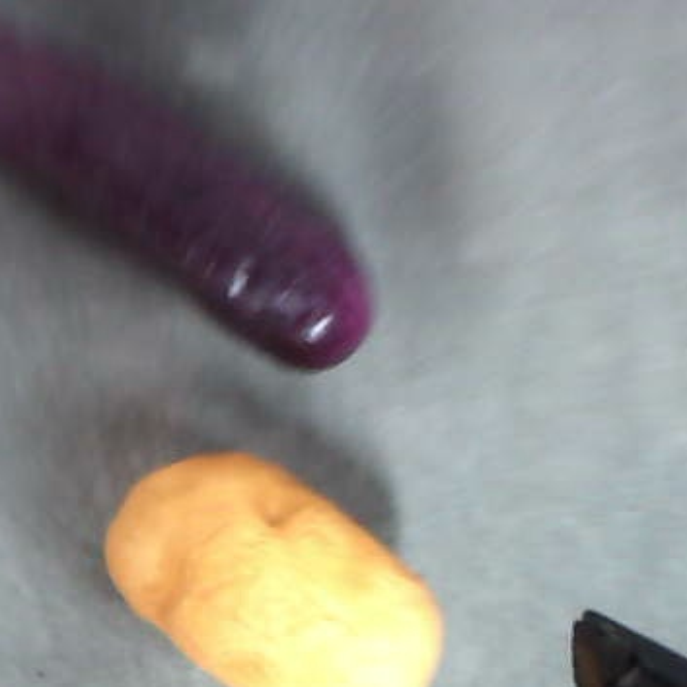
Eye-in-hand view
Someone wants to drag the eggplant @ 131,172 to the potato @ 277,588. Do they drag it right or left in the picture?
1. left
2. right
2
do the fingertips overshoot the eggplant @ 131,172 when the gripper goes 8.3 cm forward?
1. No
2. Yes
1
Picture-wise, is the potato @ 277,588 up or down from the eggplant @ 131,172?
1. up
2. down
2
